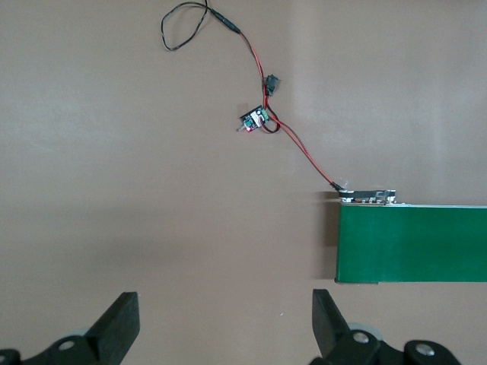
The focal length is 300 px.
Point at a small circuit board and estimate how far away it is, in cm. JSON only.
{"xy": [253, 121], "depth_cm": 58.3}
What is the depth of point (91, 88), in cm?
57.2
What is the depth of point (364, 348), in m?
0.099
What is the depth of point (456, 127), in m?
0.611
